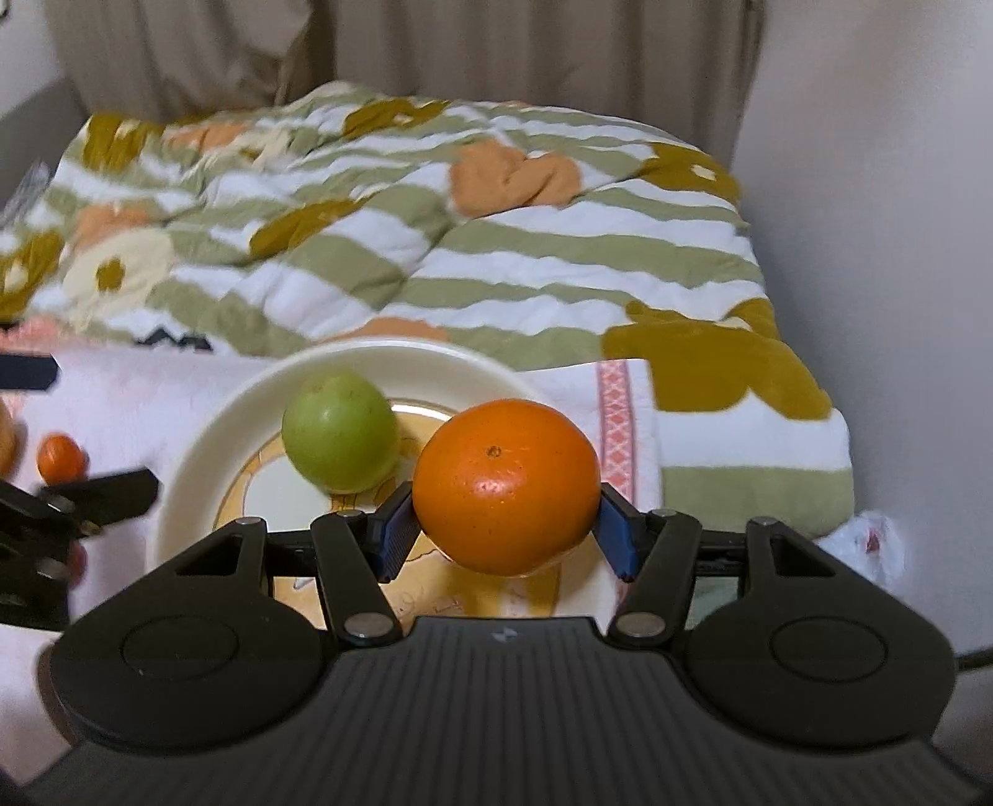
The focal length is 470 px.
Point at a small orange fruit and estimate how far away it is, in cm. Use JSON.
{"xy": [508, 477], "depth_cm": 11.5}
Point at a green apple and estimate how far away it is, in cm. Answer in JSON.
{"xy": [339, 426], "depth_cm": 17.9}
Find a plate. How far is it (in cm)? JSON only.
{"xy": [236, 471], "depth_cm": 20.2}
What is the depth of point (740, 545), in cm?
8.3
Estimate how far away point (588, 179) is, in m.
0.717
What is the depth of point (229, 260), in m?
0.607
